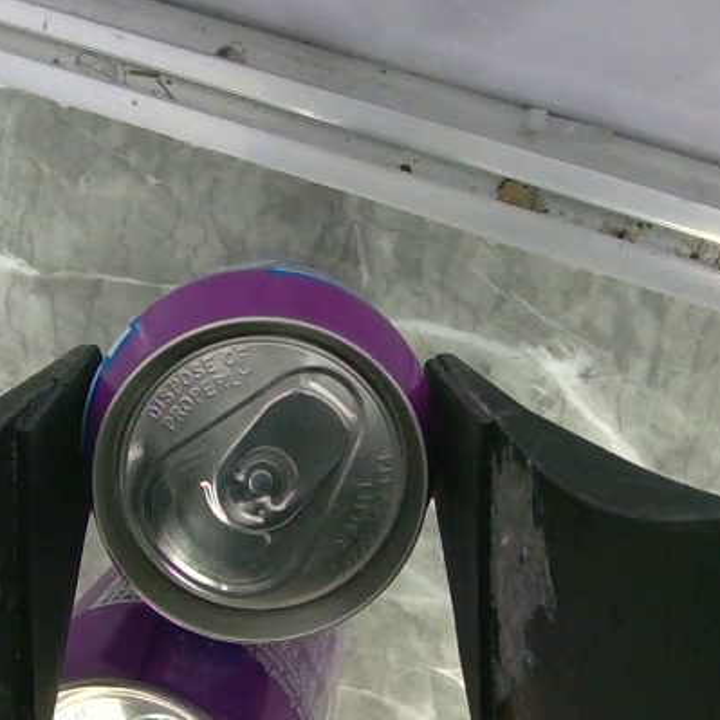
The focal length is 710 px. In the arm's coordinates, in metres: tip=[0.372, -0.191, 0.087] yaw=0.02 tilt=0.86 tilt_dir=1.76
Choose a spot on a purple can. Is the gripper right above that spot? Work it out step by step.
Purple can: at (258, 477)
Where the gripper would land: (283, 361)
Offset right in the picture ~ 0.004 m
Offset up in the picture ~ -0.014 m
Picture right, in the arm's axes = (cos(yaw), sin(yaw)) = (cos(0.02), sin(0.02)) = (1.000, 0.020)
Picture up, in the arm's axes = (-sin(yaw), cos(yaw)) = (-0.020, 1.000)
Move = offset right * picture right + offset up * picture up = 0.004 * (1.000, 0.020) + (-0.014) * (-0.020, 1.000) = (0.004, -0.014) m
New position = tip + move = (0.372, -0.191) + (0.004, -0.014) = (0.376, -0.205) m
Length of the move = sqrt(0.004**2 + (-0.014)**2) = 0.015 m
Lined up (within 0.02 m)? 0.015 < 0.02, so yes
